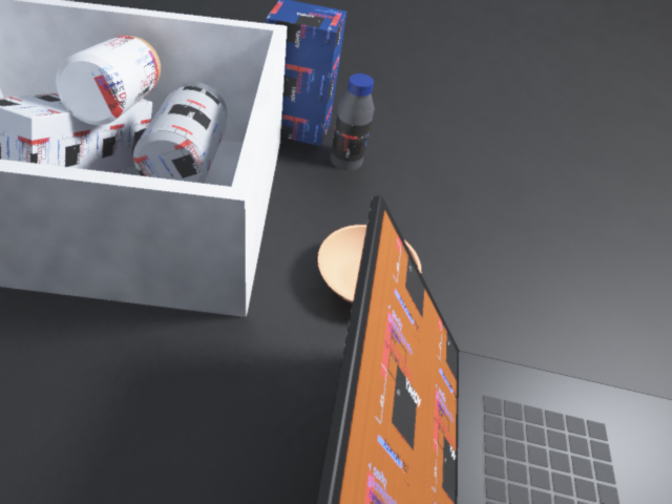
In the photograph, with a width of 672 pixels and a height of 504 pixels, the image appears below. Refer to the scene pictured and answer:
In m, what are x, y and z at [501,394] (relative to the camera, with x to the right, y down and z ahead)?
(0.156, 0.135, 0.491)

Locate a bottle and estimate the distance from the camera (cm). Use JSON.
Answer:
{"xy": [353, 123], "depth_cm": 63.7}

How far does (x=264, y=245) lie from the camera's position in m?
0.59

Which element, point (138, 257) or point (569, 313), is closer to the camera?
point (138, 257)

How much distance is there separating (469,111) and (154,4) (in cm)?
63.4

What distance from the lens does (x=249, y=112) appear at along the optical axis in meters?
0.66

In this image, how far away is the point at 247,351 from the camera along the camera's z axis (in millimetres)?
494

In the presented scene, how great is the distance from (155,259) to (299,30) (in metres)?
0.34

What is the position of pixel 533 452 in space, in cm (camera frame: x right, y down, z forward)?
(17.3, 17.7, 45.8)

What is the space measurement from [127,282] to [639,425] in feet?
1.67

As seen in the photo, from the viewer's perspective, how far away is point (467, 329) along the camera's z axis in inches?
21.63

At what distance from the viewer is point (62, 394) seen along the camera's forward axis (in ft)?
1.44

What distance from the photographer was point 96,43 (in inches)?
23.39

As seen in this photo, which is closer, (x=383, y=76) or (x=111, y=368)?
(x=111, y=368)

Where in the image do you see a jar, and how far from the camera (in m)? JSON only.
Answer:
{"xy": [107, 79], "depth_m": 0.465}

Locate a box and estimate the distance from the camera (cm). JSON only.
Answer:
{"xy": [309, 67], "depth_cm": 63.4}

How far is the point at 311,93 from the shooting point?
662 mm

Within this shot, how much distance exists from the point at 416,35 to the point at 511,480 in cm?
82.0

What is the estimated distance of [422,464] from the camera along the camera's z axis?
35.9cm
